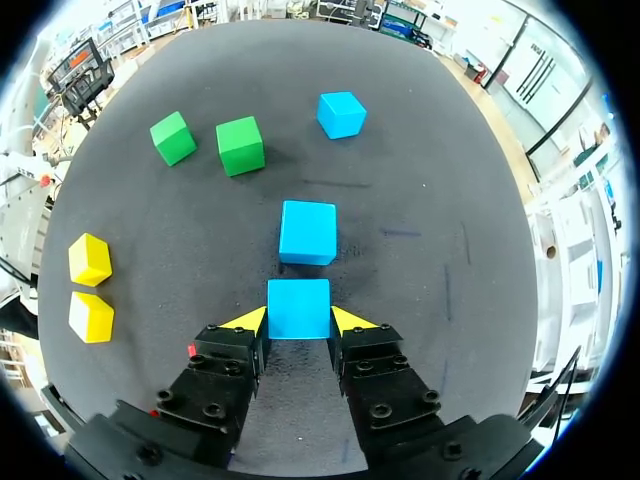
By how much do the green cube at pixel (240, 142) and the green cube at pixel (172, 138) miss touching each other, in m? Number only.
0.027

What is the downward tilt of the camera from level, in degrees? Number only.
72

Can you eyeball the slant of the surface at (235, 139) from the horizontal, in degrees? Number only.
1

